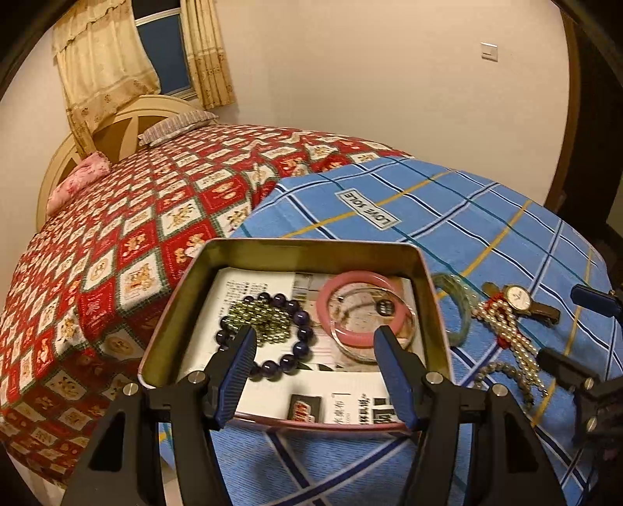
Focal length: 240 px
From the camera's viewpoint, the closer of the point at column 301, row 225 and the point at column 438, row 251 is the point at column 438, row 251.
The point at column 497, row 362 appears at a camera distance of 14.8 cm.
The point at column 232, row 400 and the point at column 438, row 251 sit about 25.8 cm from each other.
